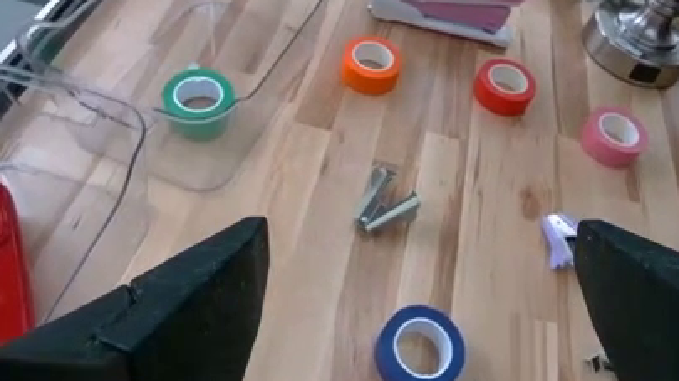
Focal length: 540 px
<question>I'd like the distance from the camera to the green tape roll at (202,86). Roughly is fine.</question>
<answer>Around 19 inches.</answer>
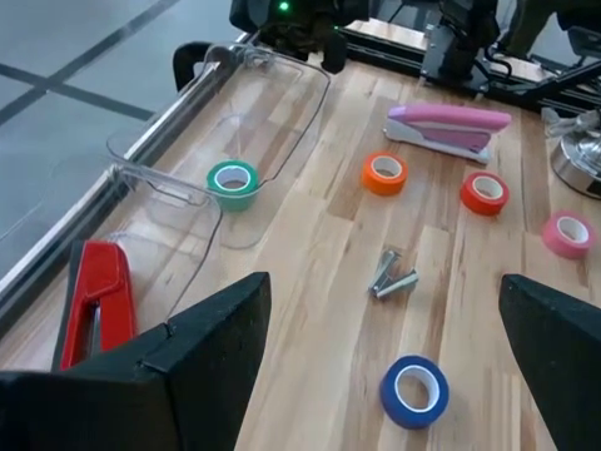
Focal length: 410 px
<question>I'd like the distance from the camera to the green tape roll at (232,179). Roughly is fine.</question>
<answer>Around 20 inches.</answer>
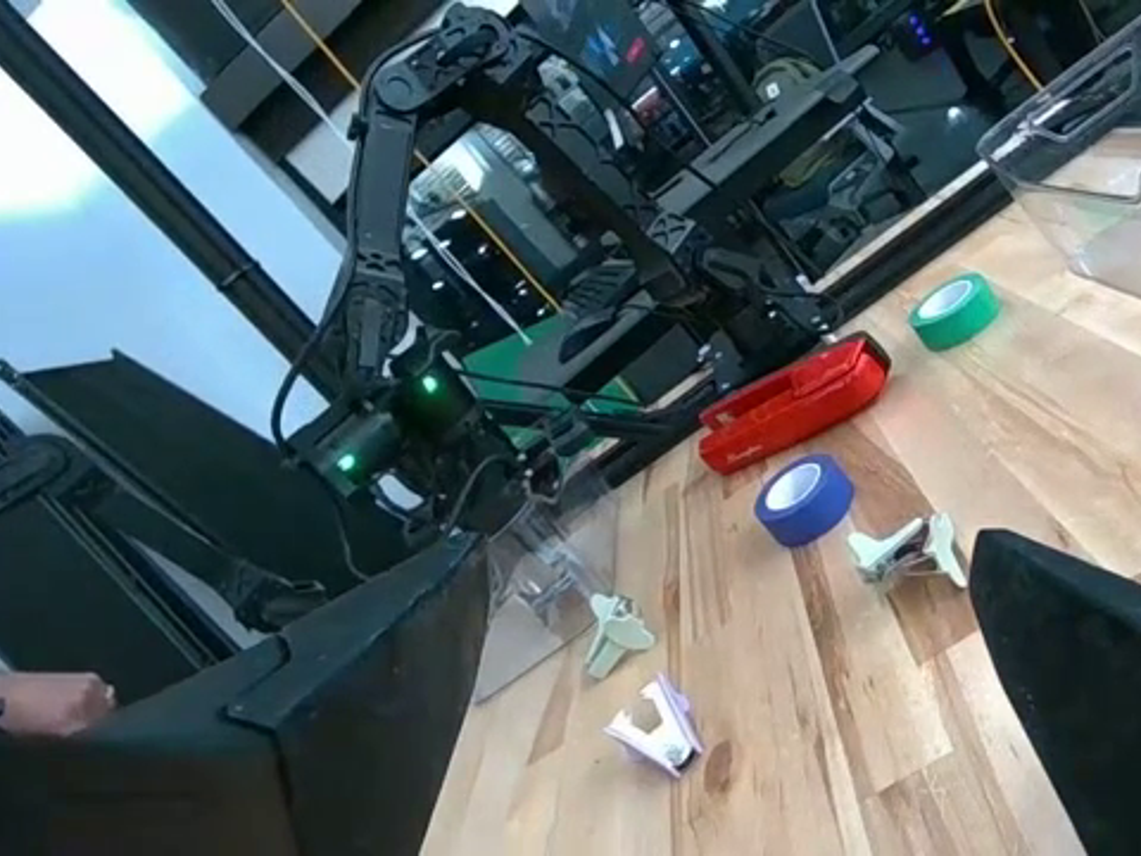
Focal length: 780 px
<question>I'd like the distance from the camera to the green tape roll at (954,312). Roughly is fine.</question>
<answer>Around 22 inches.</answer>
